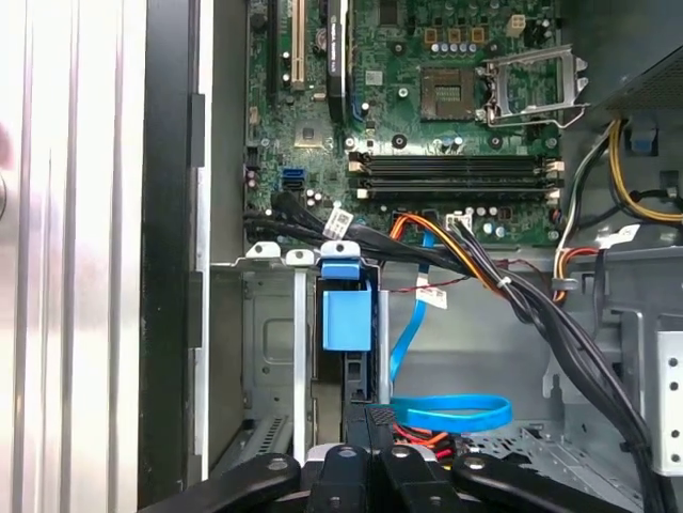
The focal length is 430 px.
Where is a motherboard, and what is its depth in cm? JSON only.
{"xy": [370, 93], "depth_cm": 33.3}
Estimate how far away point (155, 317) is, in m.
0.171
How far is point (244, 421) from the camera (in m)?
0.332
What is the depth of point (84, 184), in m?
0.355
